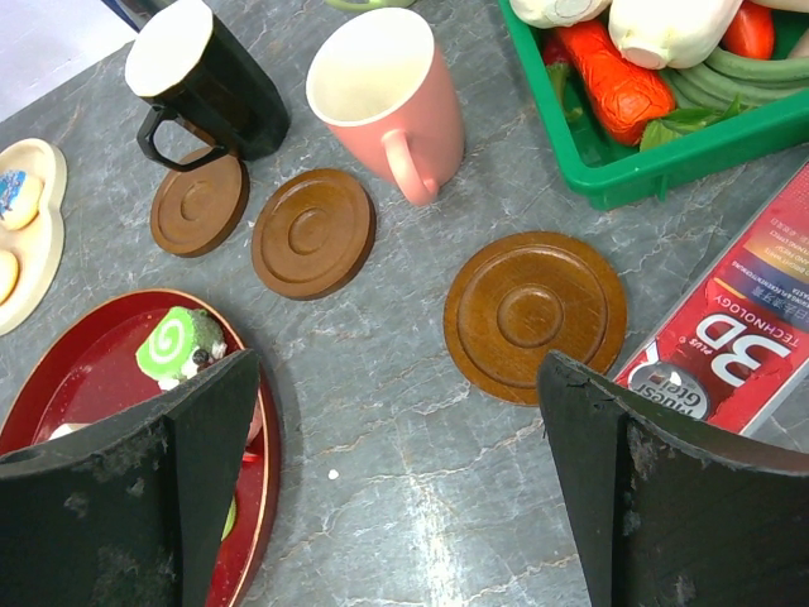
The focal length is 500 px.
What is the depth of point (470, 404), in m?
0.310
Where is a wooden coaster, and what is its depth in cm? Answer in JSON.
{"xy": [535, 294], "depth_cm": 30.7}
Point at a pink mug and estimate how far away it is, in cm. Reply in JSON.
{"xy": [381, 87], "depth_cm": 32.8}
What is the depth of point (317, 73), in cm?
30.5
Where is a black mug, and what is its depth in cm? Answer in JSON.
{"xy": [190, 68], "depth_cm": 34.1}
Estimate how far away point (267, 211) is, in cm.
41.2
